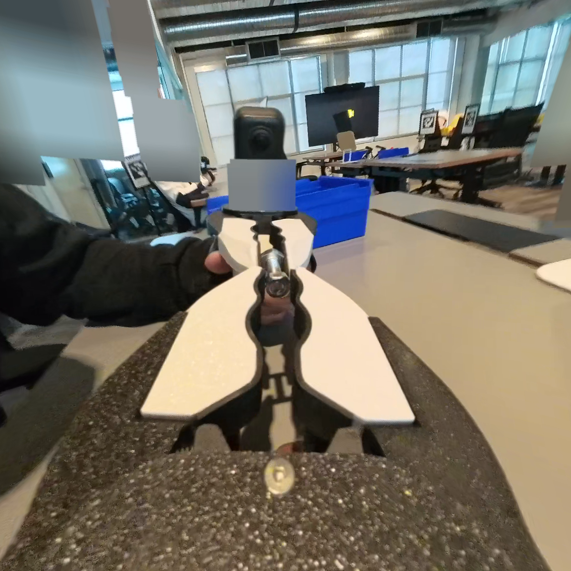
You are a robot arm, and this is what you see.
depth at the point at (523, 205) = 10 ft
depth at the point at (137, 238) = 15 ft
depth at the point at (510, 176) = 9 ft
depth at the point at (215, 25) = 14 ft
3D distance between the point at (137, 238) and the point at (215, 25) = 12 ft
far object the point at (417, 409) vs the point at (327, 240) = the point at (327, 240)
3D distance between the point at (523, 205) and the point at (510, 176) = 2 ft
